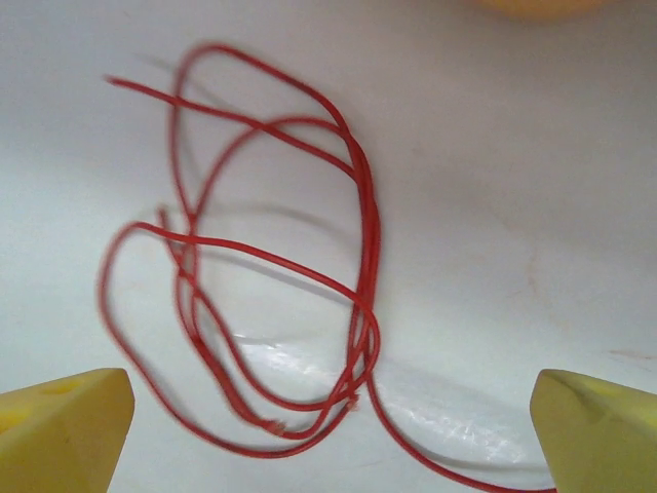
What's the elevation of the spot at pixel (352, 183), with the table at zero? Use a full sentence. Relative to the table, the height of the spot at pixel (352, 183) is 0 mm.
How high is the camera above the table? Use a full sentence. The camera is 171 mm above the table.
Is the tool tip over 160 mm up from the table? No
